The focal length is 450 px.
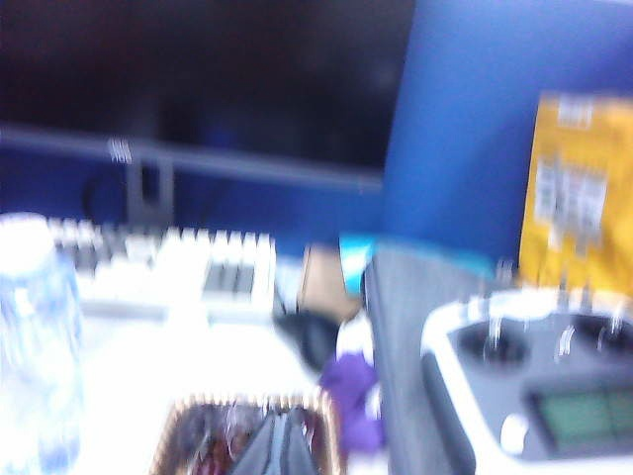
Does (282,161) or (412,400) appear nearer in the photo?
(412,400)

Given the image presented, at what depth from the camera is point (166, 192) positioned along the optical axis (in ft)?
2.092

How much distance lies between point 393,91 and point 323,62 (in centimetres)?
8.3

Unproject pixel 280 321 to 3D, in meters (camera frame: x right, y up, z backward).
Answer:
(-0.047, -0.096, -0.507)

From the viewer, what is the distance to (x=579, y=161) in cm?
52.5

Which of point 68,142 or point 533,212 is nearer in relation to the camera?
point 68,142

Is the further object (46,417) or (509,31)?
(509,31)

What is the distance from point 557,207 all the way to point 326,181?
29.0 centimetres

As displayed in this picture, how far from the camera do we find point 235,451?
320 millimetres

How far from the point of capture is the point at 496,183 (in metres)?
0.650

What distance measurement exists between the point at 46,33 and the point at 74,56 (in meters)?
0.035

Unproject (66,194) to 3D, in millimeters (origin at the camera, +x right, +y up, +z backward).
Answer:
(-389, 63, -689)

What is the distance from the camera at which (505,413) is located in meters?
0.272

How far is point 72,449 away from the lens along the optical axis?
32.3 cm

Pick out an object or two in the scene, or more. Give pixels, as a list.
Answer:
- tray (248,436)

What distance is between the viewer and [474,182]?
0.651m

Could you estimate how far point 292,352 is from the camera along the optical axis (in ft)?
1.578

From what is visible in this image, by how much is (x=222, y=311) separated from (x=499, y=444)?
1.111 feet
